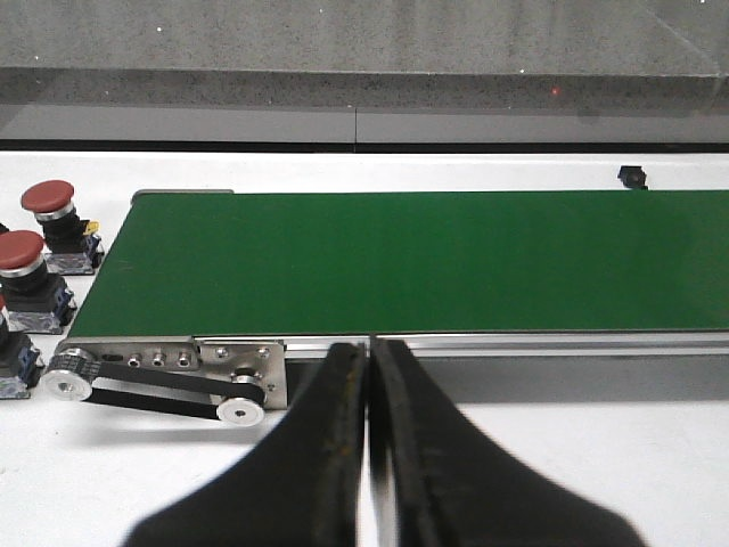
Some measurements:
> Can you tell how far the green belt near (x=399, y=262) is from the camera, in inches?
15.2 inches.
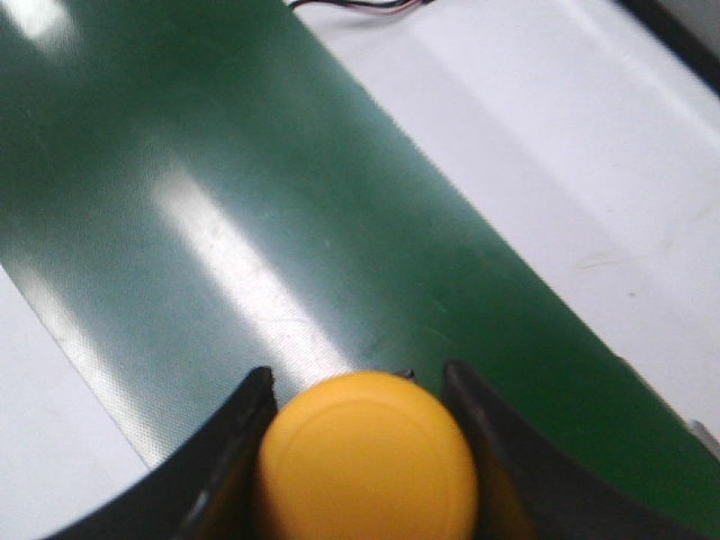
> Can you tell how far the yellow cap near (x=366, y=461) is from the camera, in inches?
3.4 inches.
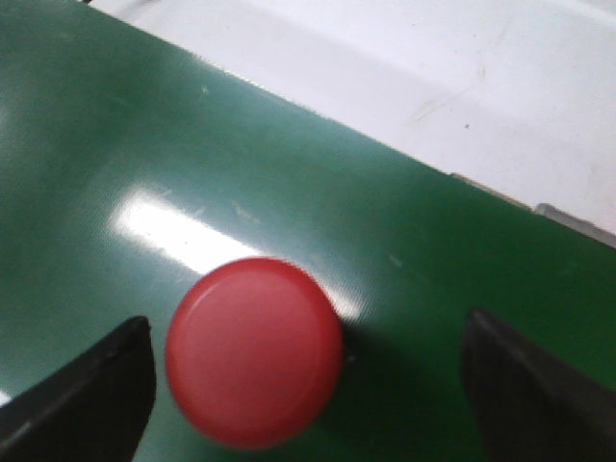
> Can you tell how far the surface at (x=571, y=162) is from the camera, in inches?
9.9 inches.
